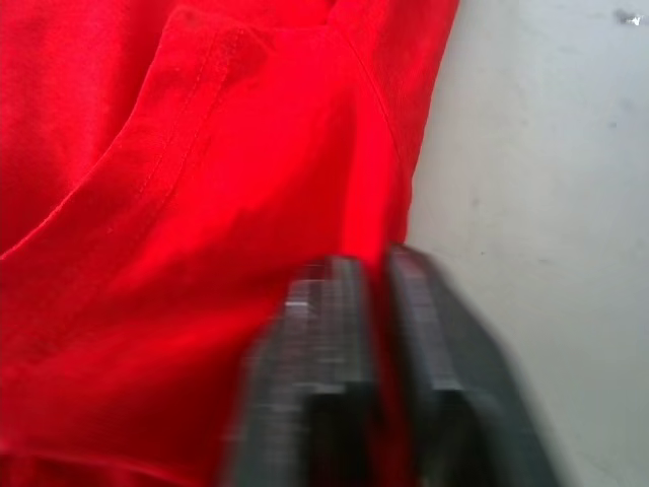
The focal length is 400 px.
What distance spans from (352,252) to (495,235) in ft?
0.152

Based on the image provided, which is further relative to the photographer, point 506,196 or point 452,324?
point 506,196

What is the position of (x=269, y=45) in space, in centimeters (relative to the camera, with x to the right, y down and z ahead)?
(-1.6, -5.5, 11.0)

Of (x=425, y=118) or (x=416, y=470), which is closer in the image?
(x=416, y=470)

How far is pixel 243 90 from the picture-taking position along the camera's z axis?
4.14 inches

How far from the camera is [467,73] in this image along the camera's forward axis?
0.133m

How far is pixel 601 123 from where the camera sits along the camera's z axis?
12.5cm

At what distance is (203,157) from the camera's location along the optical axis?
94 millimetres

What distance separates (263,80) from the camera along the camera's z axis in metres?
0.108

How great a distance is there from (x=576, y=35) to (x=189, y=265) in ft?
0.498

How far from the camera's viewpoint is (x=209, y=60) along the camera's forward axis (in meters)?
0.102

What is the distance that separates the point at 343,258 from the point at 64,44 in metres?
0.099

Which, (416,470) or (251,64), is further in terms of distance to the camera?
(251,64)

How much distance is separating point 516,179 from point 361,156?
0.051 meters

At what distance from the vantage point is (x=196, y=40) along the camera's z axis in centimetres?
10.3

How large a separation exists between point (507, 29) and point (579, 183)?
0.064 m

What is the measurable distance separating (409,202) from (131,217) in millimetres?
67

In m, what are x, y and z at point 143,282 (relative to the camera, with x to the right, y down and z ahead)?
(-0.036, 0.008, 0.078)

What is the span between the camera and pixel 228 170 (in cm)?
9.4

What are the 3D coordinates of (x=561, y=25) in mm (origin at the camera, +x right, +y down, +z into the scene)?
(84, -77, 141)

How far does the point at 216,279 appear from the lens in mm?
83
